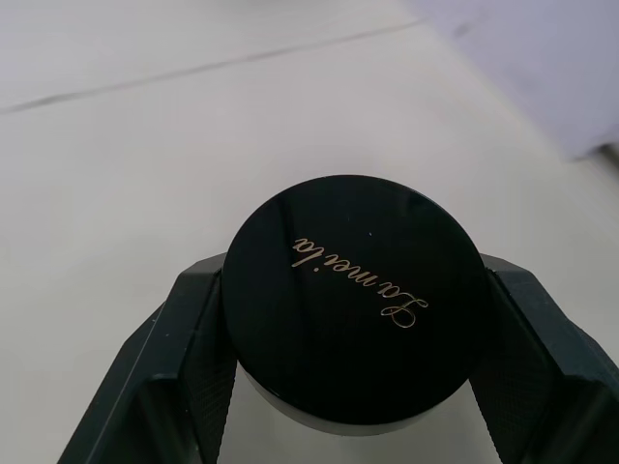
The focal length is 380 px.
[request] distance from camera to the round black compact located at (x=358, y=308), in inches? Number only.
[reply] 2.7
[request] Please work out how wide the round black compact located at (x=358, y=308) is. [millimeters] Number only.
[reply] 49
